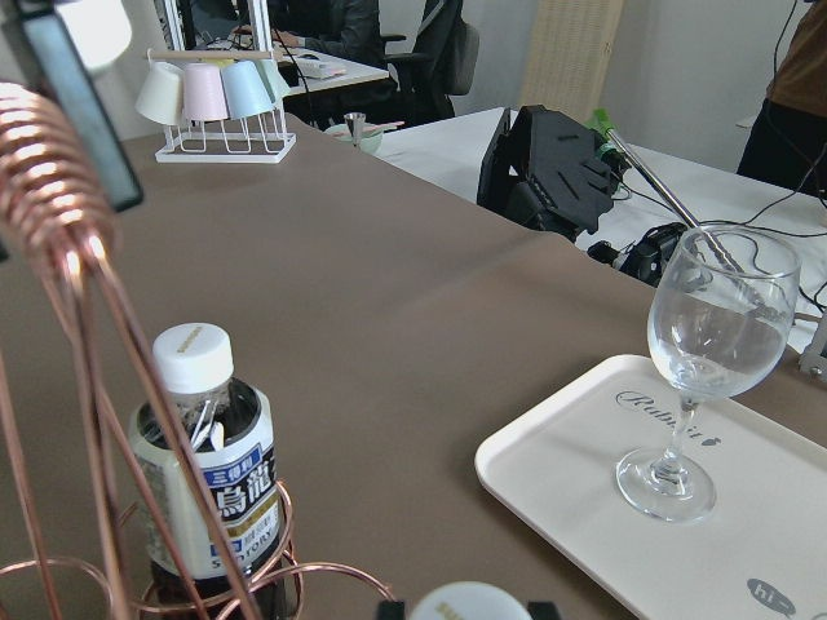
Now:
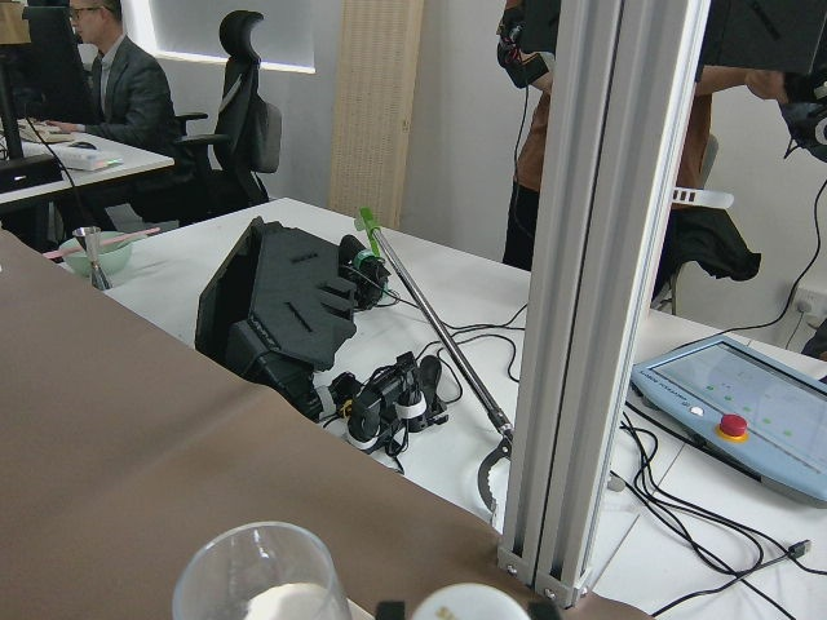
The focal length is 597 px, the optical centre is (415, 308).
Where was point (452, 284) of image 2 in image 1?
[683, 187]
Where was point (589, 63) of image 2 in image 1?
out of view
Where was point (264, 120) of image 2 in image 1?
[463, 41]
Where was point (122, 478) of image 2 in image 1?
[452, 281]
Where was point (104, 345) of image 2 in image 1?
[402, 196]
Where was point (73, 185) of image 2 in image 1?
[307, 90]
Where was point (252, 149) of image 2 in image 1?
[449, 69]
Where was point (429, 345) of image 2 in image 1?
hidden
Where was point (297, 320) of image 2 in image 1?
[567, 188]
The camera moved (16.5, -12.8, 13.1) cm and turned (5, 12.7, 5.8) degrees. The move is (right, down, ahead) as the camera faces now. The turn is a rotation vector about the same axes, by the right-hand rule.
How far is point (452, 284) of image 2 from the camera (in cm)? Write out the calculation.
Same point in image 1: (683, 187)
Lens distortion: small
With the camera's turn undone = (683, 187) rotated by (-5, -12.7, -5.8) degrees = (524, 229)
Shift in x = 524 - 452 = 72 px
Pixels from centre = 524 - 415 = 109 px
Depth = (focal length · move right - pixels from centre · move ahead) / shift = (597 · 16.5 - 109 · 13.1) / 72 = (9850.5 - 1427.9) / 72 = 8422.6 / 72 = 117.0 cm
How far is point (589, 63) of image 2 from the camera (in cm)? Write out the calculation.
Same point in image 1: out of view, so can't triangulate
Depth by eye ≈ 29.5 cm
